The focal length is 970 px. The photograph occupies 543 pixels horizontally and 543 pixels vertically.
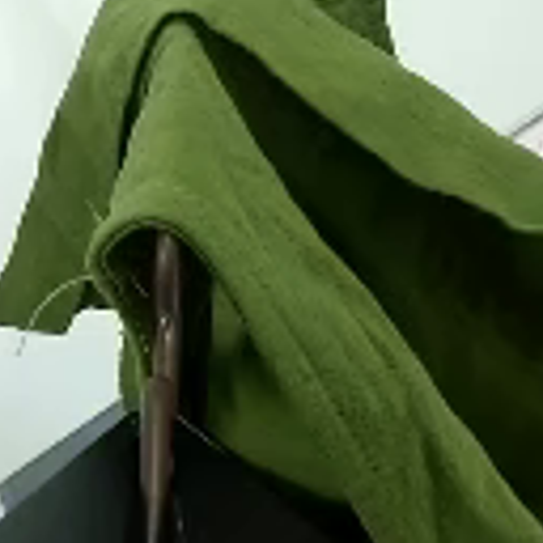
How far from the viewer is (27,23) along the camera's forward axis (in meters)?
1.00

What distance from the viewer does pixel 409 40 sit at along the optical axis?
1154 millimetres

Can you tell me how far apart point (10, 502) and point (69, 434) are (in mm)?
123

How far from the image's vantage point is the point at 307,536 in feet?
0.36

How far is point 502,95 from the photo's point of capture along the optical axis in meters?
1.22

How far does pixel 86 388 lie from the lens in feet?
3.84

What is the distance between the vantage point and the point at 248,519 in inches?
4.51

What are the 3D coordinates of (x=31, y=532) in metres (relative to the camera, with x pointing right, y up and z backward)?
(-0.029, -0.032, -0.114)

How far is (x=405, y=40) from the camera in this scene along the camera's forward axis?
1153 mm

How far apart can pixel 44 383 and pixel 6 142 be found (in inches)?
11.80

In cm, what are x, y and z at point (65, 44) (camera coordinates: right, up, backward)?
(-21.6, 23.9, -102.1)

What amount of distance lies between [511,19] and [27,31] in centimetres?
56.4

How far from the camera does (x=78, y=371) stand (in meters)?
1.16

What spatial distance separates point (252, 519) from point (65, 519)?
2.3cm

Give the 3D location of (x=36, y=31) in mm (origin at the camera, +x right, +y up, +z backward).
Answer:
(-243, 248, -1004)

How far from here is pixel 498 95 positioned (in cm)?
121.9
